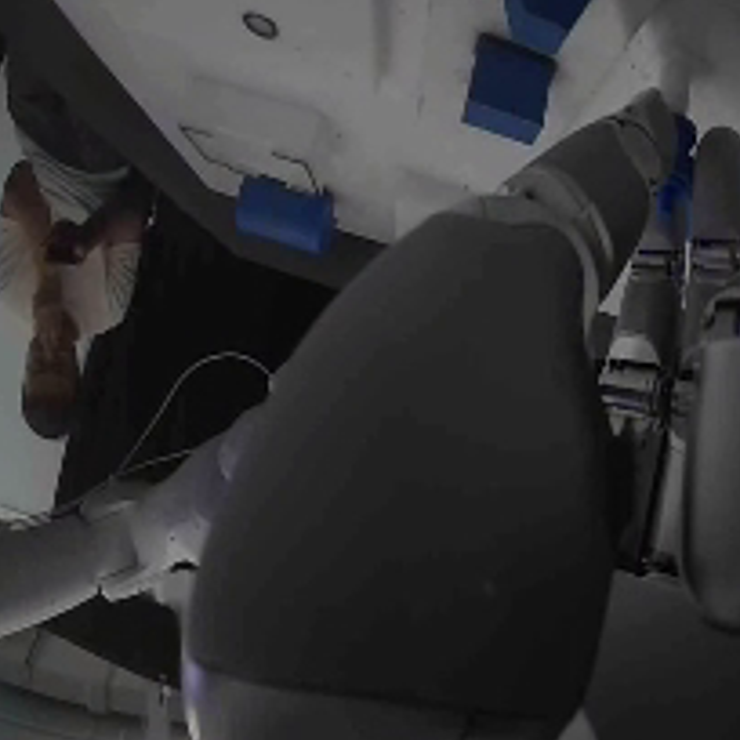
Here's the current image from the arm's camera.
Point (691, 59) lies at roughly 9 cm from the camera.
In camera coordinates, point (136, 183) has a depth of 141 cm.
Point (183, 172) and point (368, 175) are 23 cm apart.
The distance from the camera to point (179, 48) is 19 cm.
